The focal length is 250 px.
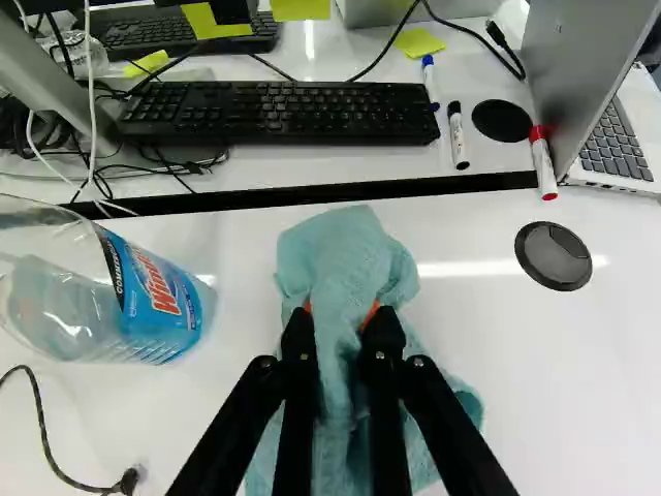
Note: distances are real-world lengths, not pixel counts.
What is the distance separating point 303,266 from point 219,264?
0.185m

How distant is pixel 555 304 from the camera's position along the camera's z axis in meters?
0.270

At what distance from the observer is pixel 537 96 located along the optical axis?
0.366m

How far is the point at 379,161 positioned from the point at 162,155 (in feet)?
0.973

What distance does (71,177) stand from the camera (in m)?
0.320

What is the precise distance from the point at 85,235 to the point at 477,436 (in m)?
0.249

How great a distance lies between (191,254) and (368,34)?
1.639 feet

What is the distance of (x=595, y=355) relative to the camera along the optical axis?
249 mm

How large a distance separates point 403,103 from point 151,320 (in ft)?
1.289

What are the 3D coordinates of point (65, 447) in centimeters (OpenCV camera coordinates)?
(-25.9, 18.0, 22.0)

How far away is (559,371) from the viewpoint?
0.244 meters

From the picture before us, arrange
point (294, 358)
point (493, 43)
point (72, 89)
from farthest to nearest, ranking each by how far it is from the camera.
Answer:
point (493, 43) > point (72, 89) > point (294, 358)

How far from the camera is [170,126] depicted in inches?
12.70

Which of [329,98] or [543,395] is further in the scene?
[329,98]

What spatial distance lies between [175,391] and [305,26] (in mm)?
625

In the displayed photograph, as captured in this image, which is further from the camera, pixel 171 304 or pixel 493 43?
pixel 493 43

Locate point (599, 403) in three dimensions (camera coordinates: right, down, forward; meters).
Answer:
(0.257, 0.144, 0.232)

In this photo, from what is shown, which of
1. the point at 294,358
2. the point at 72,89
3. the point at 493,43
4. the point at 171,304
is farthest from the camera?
the point at 493,43

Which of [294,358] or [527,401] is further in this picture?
[527,401]

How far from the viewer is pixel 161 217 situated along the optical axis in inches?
12.47

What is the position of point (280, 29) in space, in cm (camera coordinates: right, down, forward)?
(-10.8, -42.2, 45.0)

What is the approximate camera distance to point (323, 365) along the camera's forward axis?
0.355 feet

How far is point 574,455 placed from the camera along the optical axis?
21.7 centimetres
